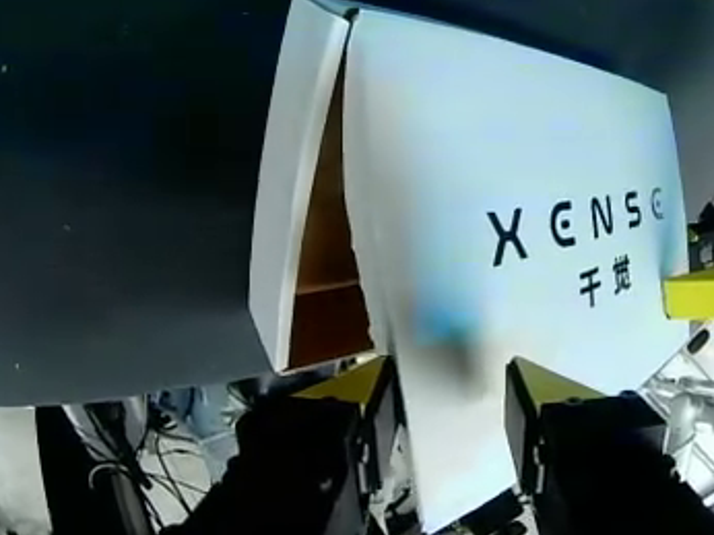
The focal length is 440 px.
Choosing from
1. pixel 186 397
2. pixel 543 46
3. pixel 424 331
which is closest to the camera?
pixel 424 331

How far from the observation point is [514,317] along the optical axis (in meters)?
0.111

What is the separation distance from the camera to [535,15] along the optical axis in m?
0.157

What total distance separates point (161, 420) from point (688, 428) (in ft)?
5.086

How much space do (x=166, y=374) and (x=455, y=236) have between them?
0.619 feet

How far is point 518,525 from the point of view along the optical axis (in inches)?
117.03

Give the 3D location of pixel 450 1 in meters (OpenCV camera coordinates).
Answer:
(0.032, -0.100, 0.140)

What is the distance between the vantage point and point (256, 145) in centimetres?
15.4

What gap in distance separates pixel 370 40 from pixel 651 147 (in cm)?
13.9

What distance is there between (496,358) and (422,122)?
0.208 ft

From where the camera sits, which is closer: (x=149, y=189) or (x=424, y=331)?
(x=424, y=331)

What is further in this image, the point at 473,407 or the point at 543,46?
the point at 543,46

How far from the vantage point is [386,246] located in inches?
3.68

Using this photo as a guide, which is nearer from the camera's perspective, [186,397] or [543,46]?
[543,46]

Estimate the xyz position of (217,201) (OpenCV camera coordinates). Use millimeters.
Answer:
(-55, -24, 163)

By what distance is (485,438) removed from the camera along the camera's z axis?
11.1 centimetres

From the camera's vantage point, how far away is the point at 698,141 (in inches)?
12.97

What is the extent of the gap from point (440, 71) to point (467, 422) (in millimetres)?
89

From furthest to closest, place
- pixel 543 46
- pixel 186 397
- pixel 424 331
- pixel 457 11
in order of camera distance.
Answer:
pixel 186 397, pixel 543 46, pixel 457 11, pixel 424 331

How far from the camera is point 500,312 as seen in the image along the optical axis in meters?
0.109

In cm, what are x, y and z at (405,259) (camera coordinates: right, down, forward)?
(1.1, -0.2, 9.5)

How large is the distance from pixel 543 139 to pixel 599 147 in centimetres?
3.3

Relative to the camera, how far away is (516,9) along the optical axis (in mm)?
152
